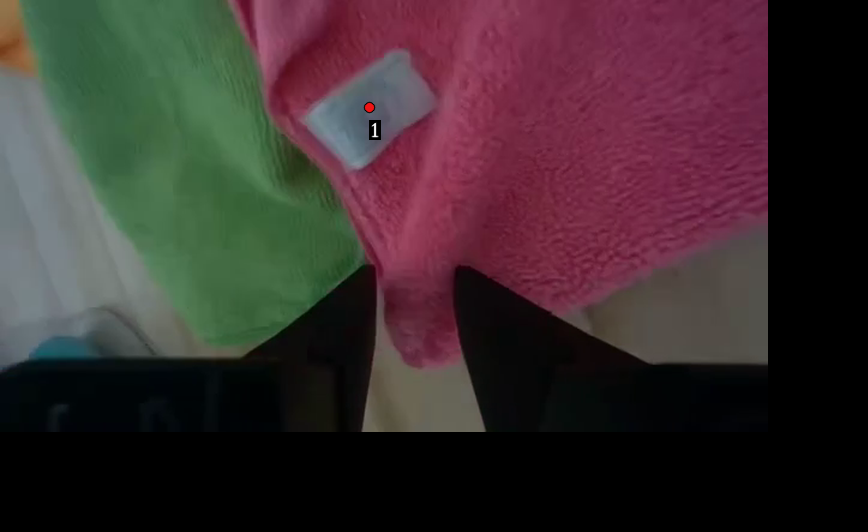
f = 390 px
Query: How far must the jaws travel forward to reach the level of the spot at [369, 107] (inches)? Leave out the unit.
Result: 0.5
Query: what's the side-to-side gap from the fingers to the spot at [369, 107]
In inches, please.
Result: 0.6 to the left
